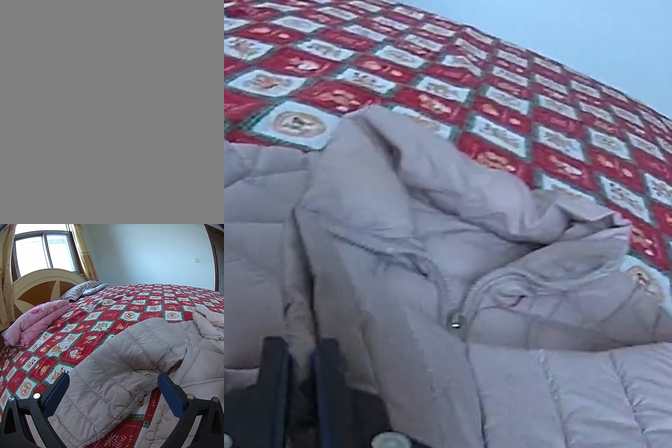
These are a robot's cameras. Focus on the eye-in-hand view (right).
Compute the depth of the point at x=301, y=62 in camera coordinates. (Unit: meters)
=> 0.626 metres
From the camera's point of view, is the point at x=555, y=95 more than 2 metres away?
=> no
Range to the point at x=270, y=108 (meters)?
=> 0.464 metres
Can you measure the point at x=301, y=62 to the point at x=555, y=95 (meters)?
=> 0.526 metres
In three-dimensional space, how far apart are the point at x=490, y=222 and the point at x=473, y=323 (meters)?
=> 0.098 metres
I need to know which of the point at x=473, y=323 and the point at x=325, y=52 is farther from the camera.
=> the point at x=325, y=52
